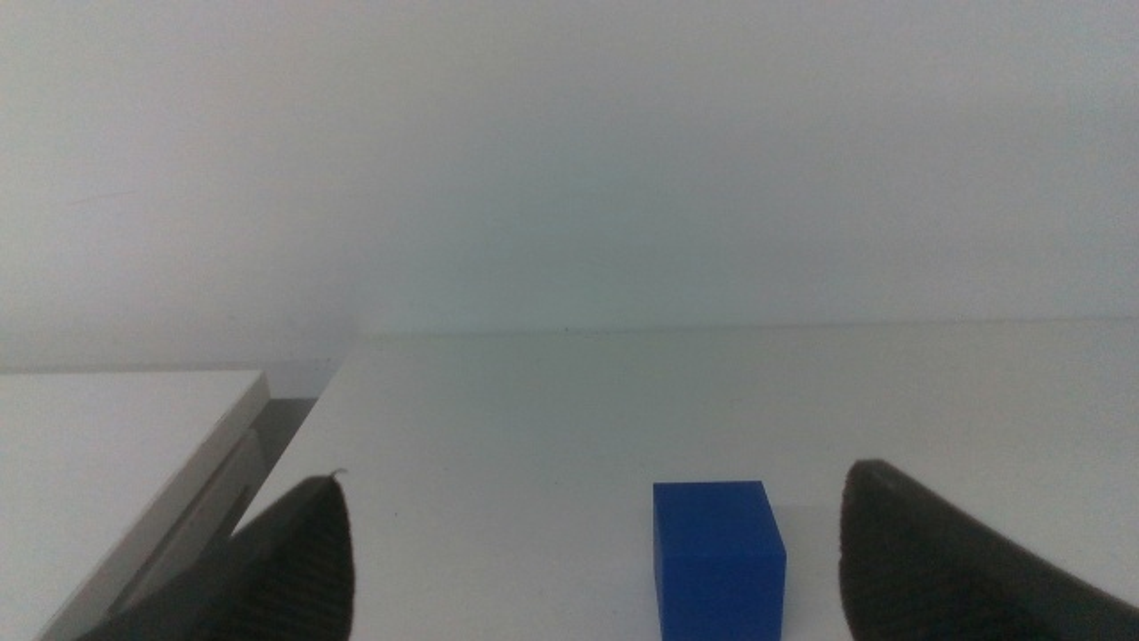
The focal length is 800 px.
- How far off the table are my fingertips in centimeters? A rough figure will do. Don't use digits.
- twenty centimetres
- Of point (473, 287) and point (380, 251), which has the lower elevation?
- point (473, 287)
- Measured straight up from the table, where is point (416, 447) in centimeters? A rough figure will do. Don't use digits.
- zero centimetres
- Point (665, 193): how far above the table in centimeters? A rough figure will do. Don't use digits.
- eleven centimetres
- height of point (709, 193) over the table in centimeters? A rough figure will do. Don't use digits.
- eleven centimetres
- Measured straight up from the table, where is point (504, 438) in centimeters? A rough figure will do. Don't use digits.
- zero centimetres
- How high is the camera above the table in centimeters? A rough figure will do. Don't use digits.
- twenty-seven centimetres
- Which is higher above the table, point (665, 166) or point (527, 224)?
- point (665, 166)
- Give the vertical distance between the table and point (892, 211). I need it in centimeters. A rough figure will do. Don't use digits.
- nine centimetres
